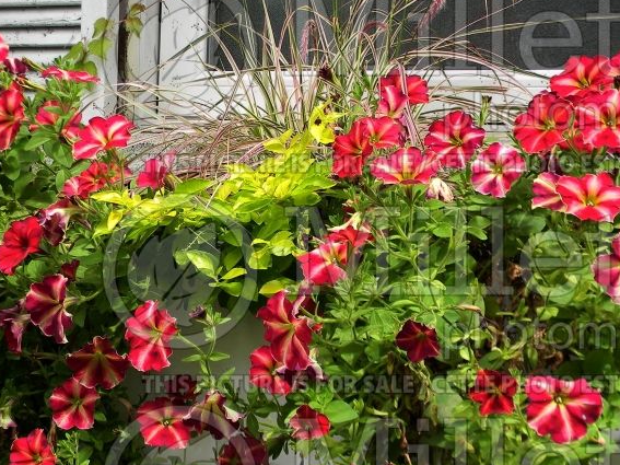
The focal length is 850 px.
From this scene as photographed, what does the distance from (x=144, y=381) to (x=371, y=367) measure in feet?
1.00

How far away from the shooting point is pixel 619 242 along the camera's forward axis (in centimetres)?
90

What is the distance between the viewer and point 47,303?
100 centimetres

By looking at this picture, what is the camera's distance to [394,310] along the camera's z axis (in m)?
0.96

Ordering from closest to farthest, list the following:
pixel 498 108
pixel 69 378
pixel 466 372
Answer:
pixel 466 372, pixel 69 378, pixel 498 108

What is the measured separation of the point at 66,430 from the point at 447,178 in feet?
1.87

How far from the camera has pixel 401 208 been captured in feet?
3.34

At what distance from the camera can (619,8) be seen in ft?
4.96

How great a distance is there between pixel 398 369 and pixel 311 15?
0.92 metres

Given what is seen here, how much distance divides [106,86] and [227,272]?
0.69 m

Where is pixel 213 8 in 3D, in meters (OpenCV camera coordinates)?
(-0.20, -0.47, 1.76)

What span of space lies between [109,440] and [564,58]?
1.03m

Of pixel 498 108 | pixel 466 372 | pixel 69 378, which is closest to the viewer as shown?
pixel 466 372

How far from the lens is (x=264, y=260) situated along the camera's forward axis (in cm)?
99

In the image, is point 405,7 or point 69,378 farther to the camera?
point 405,7

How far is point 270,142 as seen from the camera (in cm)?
106

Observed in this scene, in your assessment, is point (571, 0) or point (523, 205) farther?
point (571, 0)

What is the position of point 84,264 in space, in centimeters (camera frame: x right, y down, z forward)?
(-28, 4, 105)

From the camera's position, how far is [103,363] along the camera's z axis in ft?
3.32

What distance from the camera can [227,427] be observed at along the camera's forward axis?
95 cm

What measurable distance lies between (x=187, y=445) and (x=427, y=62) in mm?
889

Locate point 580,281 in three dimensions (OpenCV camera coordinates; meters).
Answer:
(0.29, 0.05, 0.93)

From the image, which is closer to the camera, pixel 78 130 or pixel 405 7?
pixel 78 130
